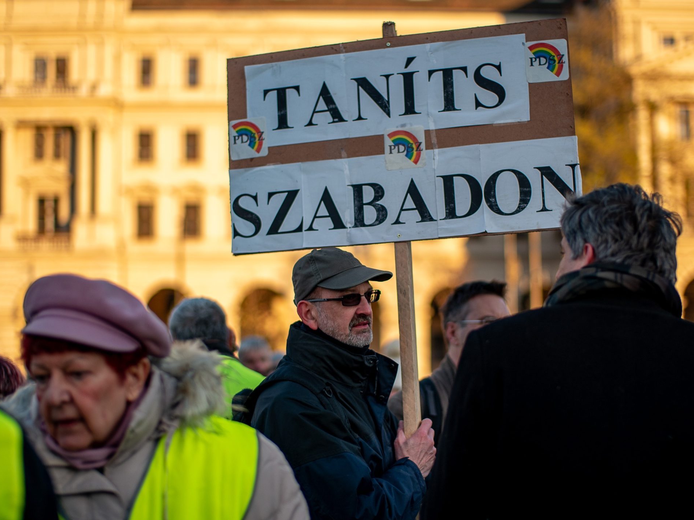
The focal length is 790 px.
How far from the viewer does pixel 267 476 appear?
1.95m

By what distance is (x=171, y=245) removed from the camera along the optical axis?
121ft

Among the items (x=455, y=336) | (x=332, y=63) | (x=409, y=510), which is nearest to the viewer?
(x=409, y=510)

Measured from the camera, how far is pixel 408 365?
336 cm

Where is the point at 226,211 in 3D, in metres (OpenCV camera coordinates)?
(-5.57, -2.23, 36.61)

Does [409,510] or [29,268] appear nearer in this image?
[409,510]

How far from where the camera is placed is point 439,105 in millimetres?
3651

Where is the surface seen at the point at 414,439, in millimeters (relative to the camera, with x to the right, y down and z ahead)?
(268, 709, 3126)

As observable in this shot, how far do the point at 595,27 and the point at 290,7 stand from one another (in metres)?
14.2

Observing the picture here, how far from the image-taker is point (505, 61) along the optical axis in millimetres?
3626

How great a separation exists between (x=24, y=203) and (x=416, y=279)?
18528 millimetres

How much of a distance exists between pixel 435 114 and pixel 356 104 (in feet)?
1.23

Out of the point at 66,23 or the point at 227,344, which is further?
the point at 66,23

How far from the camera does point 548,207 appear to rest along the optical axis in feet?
11.4

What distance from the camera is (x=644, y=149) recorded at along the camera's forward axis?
3331 centimetres

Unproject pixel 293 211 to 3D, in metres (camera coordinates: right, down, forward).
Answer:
(-0.25, -0.22, 3.68)

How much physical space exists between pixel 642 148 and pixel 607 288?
33.8 metres

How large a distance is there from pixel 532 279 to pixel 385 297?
654cm

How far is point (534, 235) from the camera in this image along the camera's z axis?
35.4 meters

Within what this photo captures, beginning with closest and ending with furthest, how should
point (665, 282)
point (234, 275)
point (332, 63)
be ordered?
point (665, 282) → point (332, 63) → point (234, 275)

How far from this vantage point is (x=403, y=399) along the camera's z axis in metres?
3.29

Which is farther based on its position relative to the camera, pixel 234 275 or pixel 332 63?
pixel 234 275

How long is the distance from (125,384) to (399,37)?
2342mm
